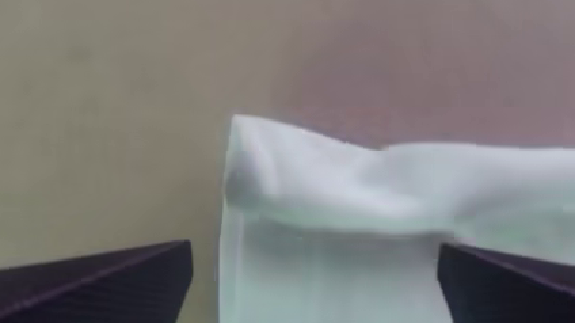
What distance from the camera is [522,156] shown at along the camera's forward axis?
177mm

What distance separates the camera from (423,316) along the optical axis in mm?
166

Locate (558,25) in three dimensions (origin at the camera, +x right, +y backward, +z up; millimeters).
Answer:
(134, -197, 66)

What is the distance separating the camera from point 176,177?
0.17 m

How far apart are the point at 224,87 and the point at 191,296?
78 millimetres

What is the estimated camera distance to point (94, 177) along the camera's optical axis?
6.49 inches

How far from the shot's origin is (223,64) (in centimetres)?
17.7

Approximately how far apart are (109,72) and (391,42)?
0.12m

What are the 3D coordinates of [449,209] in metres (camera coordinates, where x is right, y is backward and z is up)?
(0.057, -0.158, -0.018)

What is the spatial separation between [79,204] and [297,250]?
83mm

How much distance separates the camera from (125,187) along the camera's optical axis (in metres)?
0.17

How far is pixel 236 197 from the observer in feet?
0.55

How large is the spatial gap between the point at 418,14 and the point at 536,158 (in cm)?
8.0

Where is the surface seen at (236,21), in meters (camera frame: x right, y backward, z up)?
(-0.021, -0.181, 0.056)

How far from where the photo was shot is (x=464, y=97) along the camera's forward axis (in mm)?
184

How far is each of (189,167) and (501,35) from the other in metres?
0.15

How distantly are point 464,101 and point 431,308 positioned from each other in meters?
0.09

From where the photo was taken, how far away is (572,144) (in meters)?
0.19
